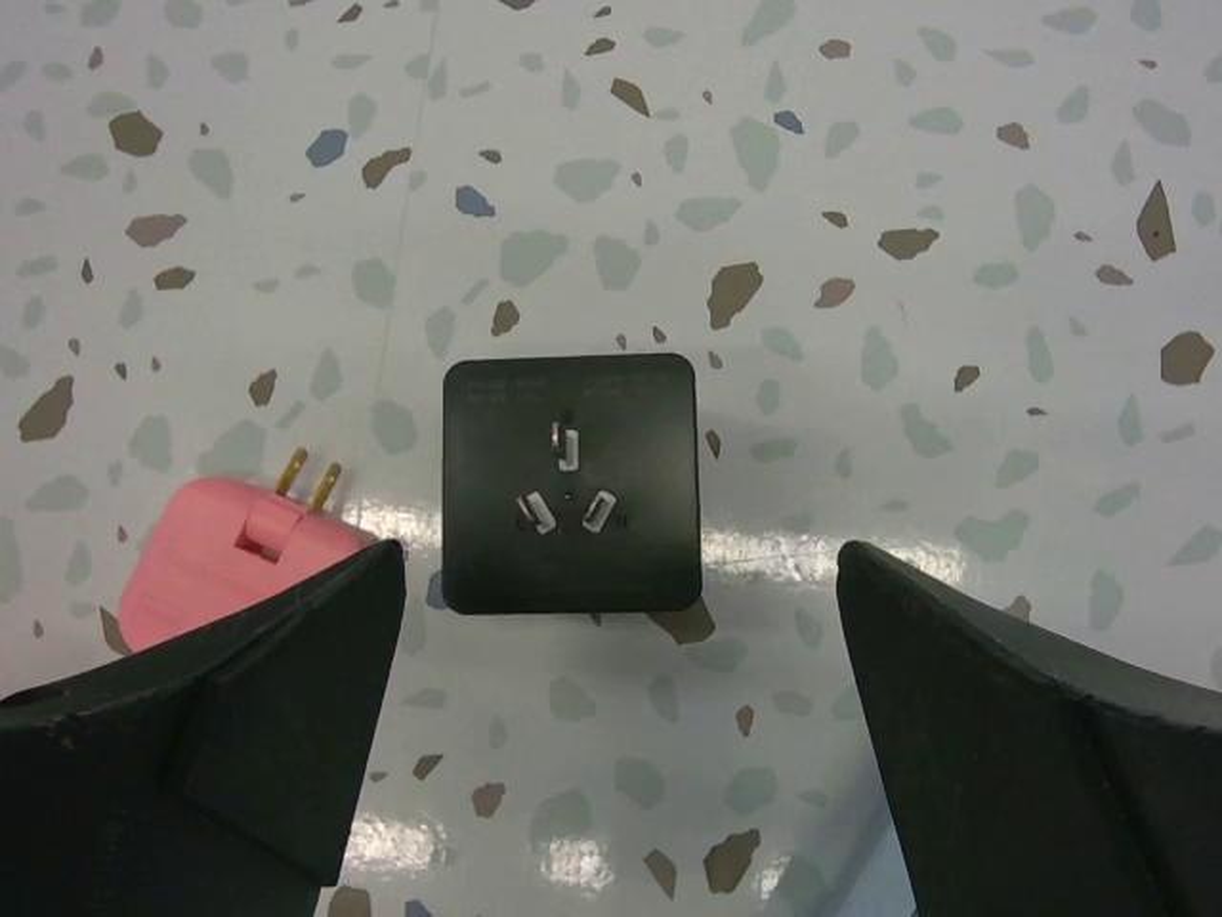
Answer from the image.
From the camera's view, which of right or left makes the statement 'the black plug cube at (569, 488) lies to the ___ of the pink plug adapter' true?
Right

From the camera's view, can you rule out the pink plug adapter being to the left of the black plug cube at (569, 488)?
No

